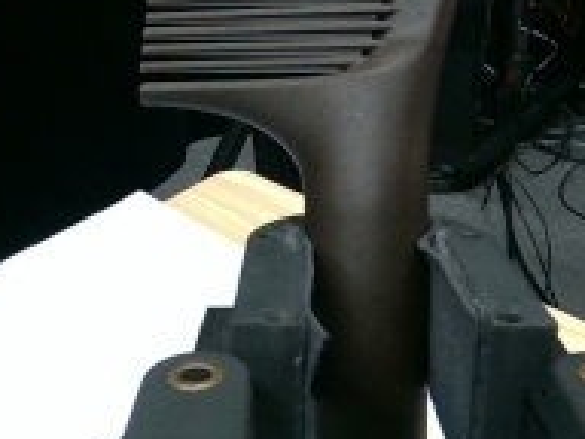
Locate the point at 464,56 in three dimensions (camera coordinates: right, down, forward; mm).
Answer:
(399, -376, 1525)

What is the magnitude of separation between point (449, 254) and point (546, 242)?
1.490m

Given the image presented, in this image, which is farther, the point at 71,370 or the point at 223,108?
the point at 71,370

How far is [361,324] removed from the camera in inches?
3.72

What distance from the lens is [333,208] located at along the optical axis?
3.73 inches

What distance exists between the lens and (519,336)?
72 mm

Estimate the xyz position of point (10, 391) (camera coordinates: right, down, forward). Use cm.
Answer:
(-15.7, 9.6, 37.1)

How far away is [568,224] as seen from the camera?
1.522 meters

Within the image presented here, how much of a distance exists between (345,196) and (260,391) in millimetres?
32

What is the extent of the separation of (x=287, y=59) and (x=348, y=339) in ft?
0.136

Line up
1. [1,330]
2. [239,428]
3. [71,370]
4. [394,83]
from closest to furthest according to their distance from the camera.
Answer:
[239,428], [394,83], [71,370], [1,330]

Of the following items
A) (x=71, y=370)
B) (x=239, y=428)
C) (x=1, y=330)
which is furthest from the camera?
(x=1, y=330)

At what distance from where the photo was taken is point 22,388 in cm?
37.2

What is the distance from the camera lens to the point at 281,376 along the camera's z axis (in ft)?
0.246

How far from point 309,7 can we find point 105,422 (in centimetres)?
30.4

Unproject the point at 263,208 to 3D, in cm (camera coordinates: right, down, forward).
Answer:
(-2.2, -0.8, 52.7)

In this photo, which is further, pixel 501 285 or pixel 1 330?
pixel 1 330

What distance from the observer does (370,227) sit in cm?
9.4

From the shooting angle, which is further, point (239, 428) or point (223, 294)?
point (223, 294)

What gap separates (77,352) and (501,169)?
1.453m

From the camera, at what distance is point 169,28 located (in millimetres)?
102

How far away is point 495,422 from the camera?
7.5 cm

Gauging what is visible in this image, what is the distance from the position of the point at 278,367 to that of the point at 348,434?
1.06 inches
